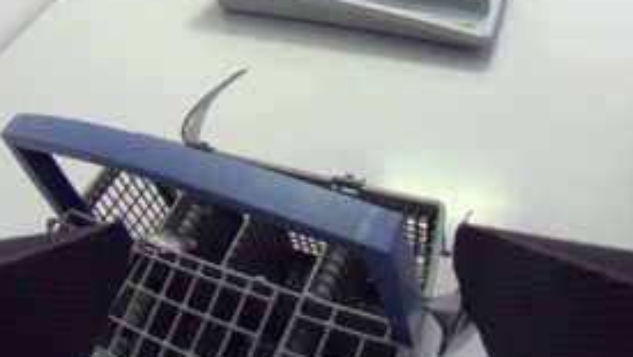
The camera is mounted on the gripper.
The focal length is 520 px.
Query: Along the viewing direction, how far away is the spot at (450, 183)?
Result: 0.430 meters
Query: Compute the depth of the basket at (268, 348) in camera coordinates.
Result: 0.268 meters
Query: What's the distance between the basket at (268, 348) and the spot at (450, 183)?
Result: 0.229 meters
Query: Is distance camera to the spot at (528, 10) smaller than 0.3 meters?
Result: Nope
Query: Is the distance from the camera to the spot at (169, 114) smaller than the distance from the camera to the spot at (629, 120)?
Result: Nope
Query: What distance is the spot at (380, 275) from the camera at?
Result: 0.188 meters
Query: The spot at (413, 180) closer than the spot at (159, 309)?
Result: Nope
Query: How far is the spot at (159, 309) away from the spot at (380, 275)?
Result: 0.144 meters
